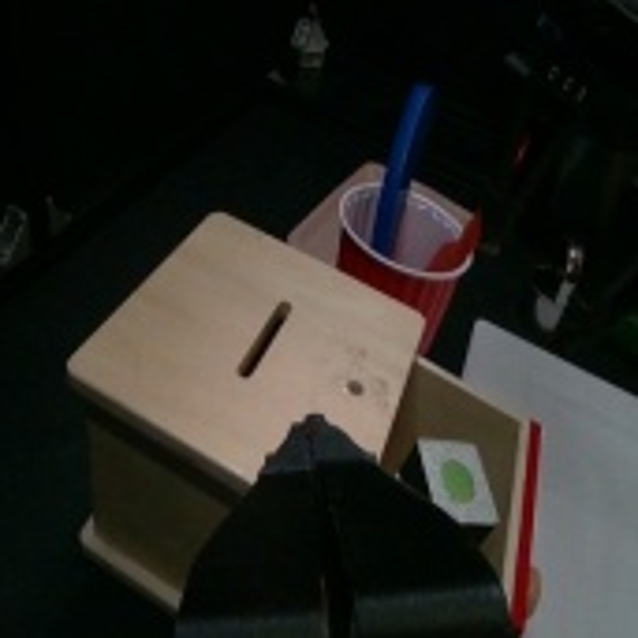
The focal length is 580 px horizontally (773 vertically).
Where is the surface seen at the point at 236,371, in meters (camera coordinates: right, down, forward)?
(-0.036, 0.017, 0.253)

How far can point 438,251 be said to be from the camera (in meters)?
0.393

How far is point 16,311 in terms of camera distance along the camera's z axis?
0.397 m

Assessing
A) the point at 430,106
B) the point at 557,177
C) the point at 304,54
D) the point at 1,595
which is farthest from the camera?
the point at 304,54

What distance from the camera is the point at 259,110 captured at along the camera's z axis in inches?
27.93

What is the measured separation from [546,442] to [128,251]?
34.0 cm

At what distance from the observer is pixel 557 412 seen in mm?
439

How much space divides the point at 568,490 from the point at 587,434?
58mm

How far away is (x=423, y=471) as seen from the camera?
0.247 m

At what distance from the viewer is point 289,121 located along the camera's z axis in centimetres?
70.5

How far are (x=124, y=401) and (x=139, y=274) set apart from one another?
0.239 m

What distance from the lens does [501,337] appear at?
0.487 m

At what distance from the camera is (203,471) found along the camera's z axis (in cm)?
22.9

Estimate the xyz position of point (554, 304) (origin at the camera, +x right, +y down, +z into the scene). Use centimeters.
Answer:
(19.5, -0.9, 48.4)

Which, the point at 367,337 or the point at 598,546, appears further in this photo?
the point at 598,546

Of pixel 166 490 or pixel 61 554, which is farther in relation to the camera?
pixel 61 554

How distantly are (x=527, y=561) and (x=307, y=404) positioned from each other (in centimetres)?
10.3

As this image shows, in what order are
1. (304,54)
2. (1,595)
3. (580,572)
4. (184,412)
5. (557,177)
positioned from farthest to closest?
(304,54), (557,177), (580,572), (1,595), (184,412)

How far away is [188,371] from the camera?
0.246m

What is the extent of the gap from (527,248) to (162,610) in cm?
47.5

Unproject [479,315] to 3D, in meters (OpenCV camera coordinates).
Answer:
(0.140, -0.002, 0.511)

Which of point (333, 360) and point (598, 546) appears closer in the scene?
point (333, 360)

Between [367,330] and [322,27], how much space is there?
64.7cm
